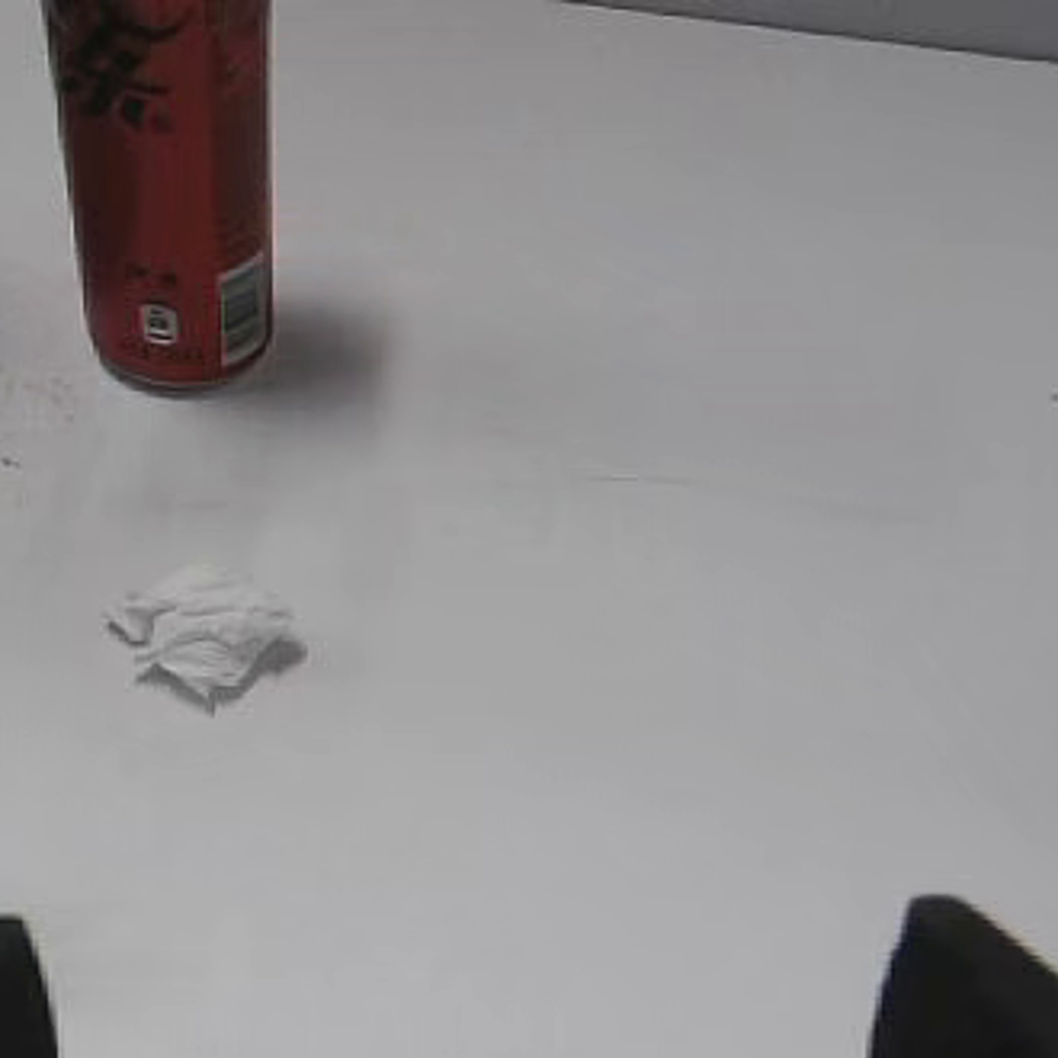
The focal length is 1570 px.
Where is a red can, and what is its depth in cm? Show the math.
Pixel: (158, 193)
Edge pixels: (70, 197), (269, 195)
Apparent size = √((269 - 70)² + (197 - 195)²) = 199 px
True size ≈ 5.3 cm
Distance from the camera = focal length × true size / apparent size = 1570 × 5.3 / 199 = 41.8 cm
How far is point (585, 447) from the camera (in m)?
0.46
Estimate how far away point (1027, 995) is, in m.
0.10
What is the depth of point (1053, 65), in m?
0.64
